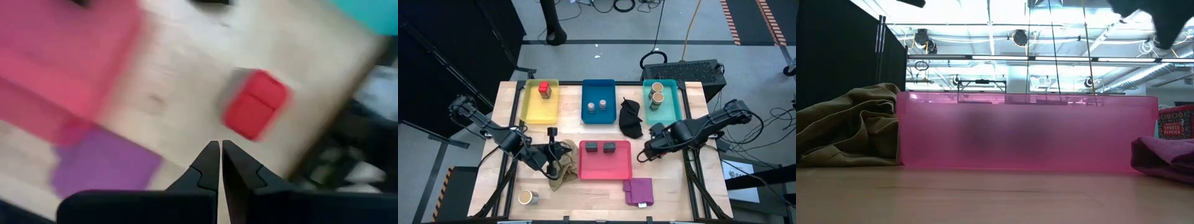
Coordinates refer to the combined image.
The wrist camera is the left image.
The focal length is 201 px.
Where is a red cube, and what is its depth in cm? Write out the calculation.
Location: (255, 104)
Endpoints: (236, 131), (274, 79)
Size in the image = √((274 − 236)² + (131 − 79)²) = 64 px
Real size ≈ 6.2 cm
Depth = focal length × real size / size in the image = 201 × 6.2 / 64 = 19.5 cm
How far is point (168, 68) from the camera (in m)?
0.262
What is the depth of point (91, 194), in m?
0.035
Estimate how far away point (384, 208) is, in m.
0.035
